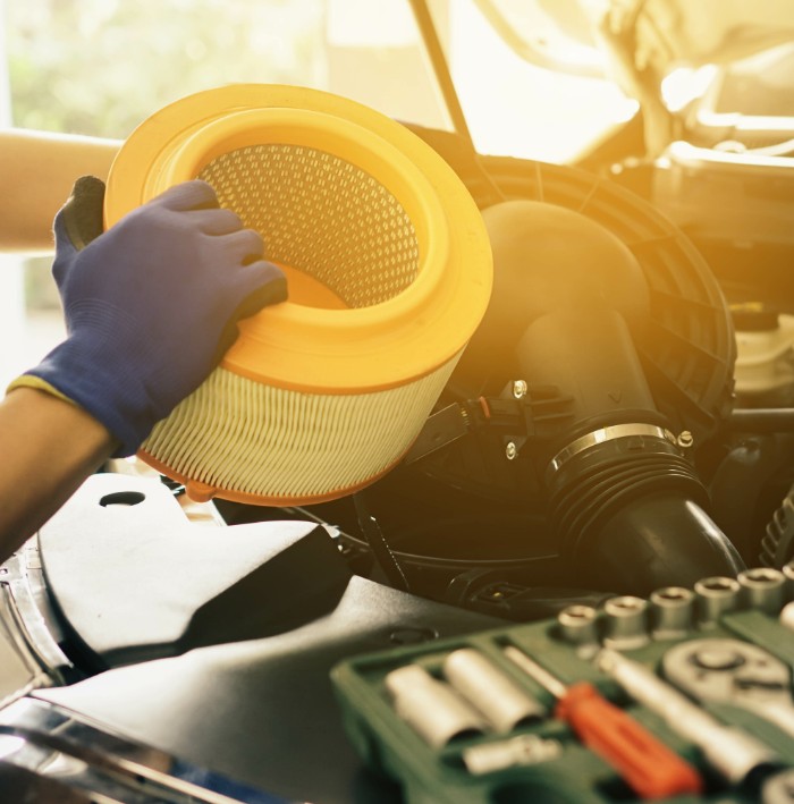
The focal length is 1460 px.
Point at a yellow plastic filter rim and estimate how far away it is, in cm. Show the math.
Position in the image: (385, 159)
Edge pixels: (170, 104), (459, 349)
Apparent size = √((459 − 170)² + (349 − 104)²) = 379 px
Physical size ≈ 23.5 cm
Depth = focal length × physical size / apparent size = 1460 × 23.5 / 379 = 90.5 cm
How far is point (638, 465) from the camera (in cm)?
94.6
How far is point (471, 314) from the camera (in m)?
0.898
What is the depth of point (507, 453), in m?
1.016
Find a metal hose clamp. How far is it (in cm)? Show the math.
Position in the image: (608, 437)
Edge pixels: (549, 462), (668, 430)
Apparent size = √((668 − 549)² + (462 − 430)²) = 123 px
Physical size ≈ 8.3 cm
Depth = focal length × physical size / apparent size = 1460 × 8.3 / 123 = 98.5 cm
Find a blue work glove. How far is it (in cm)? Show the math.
Position in the image: (150, 302)
Edge pixels: (86, 408), (213, 191)
Apparent size = √((213 − 86)² + (408 − 191)²) = 251 px
Physical size ≈ 14.7 cm
Depth = focal length × physical size / apparent size = 1460 × 14.7 / 251 = 85.5 cm
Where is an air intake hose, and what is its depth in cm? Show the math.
Position in the image: (604, 402)
Edge pixels: (522, 201), (661, 585)
Apparent size = √((661 − 522)² + (585 − 201)²) = 408 px
Physical size ≈ 28.1 cm
Depth = focal length × physical size / apparent size = 1460 × 28.1 / 408 = 100.6 cm
